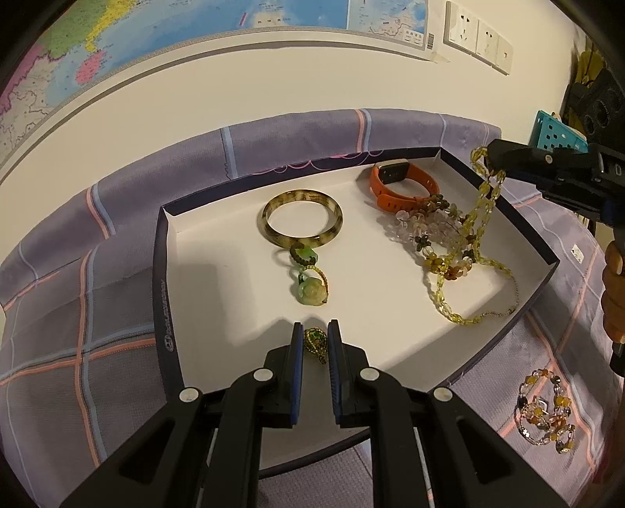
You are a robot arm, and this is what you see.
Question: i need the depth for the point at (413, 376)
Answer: Depth: 117 mm.

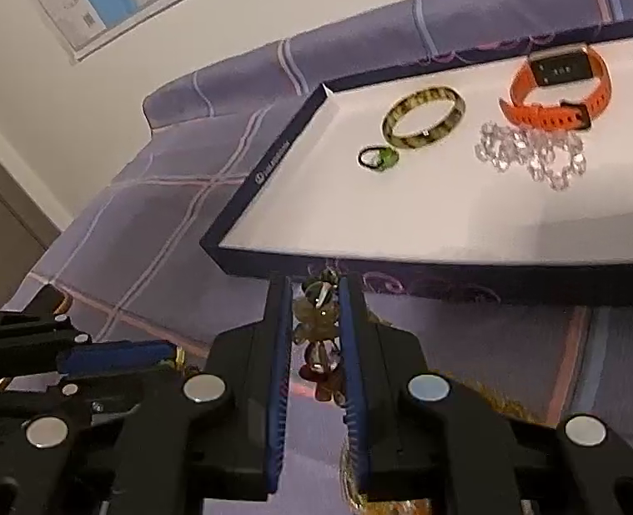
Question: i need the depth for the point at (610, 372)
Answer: Depth: 174 mm.

